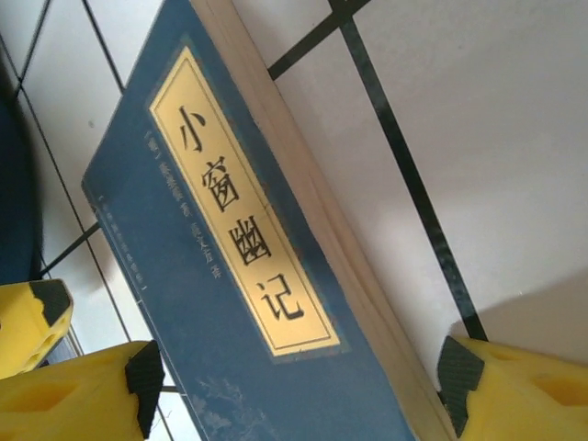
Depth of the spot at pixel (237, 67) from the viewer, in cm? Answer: About 9.8 cm
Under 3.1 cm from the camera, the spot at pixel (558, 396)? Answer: Nope
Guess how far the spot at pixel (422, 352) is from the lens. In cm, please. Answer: About 9.6 cm
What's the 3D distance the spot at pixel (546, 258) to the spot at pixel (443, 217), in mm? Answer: About 22 mm
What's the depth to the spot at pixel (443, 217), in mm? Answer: About 83 mm
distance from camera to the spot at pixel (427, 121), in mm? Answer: About 80 mm
